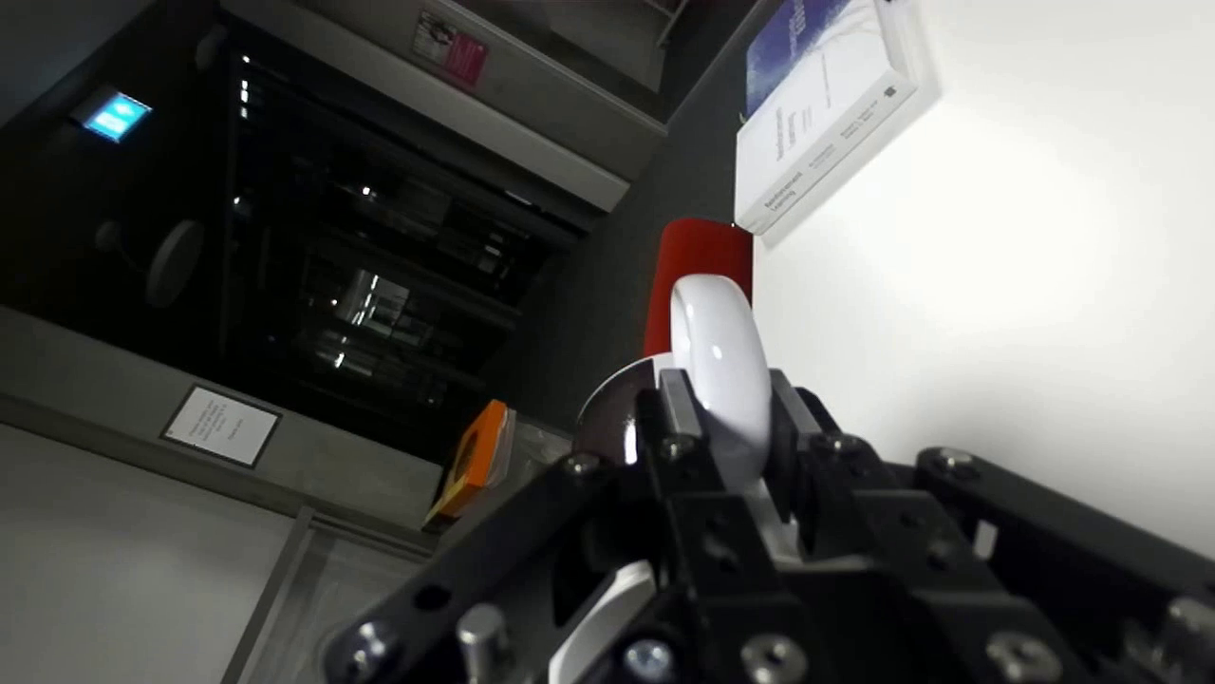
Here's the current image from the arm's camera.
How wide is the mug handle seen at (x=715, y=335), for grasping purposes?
19mm

